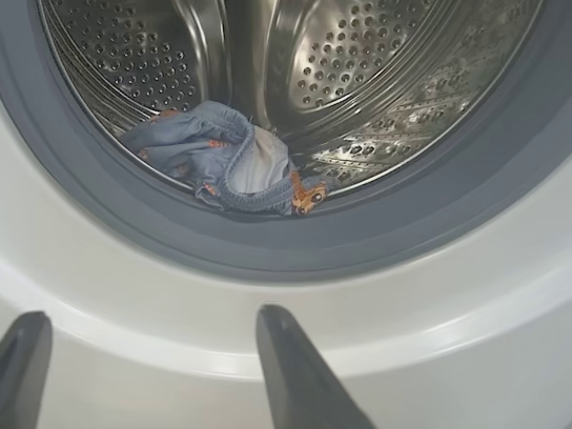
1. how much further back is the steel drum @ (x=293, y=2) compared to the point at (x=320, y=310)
My estimate is 209 mm.
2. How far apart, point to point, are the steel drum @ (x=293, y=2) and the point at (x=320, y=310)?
Around 358 mm, point to point.
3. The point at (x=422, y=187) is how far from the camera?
About 356 mm.
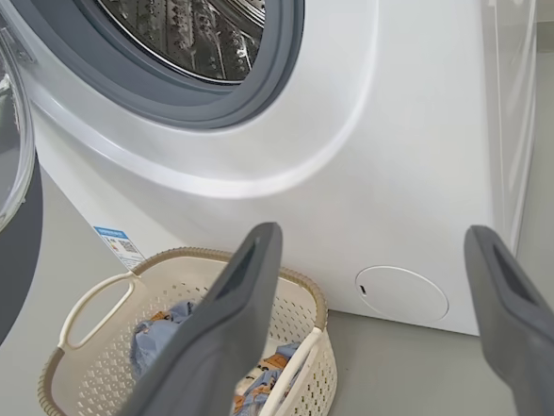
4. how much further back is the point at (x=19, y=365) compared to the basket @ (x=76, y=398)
My estimate is 218 mm.
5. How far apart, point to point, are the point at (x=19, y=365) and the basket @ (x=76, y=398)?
Around 274 mm, point to point.
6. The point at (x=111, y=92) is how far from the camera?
About 506 mm.
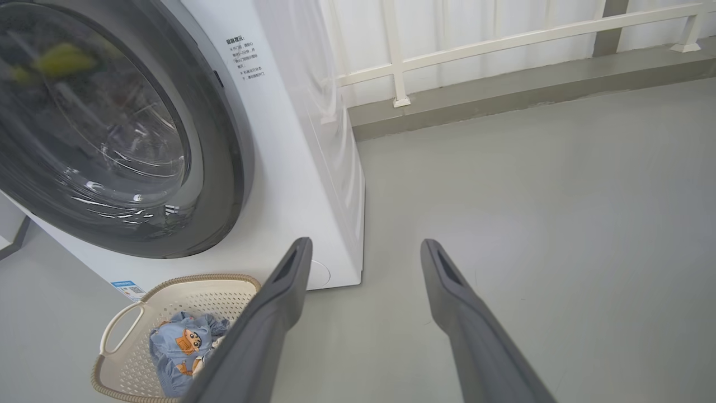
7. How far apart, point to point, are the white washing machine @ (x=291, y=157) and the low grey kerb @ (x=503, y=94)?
Around 948 mm, point to point.
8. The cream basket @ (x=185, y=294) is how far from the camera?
About 567 mm.
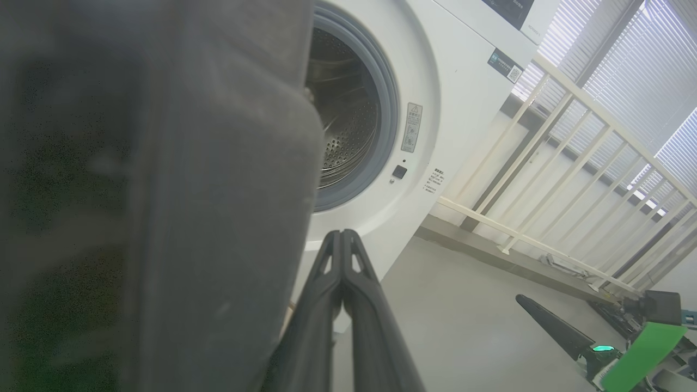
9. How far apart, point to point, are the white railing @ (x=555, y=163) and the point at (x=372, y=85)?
Around 1306 mm, point to point.
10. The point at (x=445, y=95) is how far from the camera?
About 423 mm.
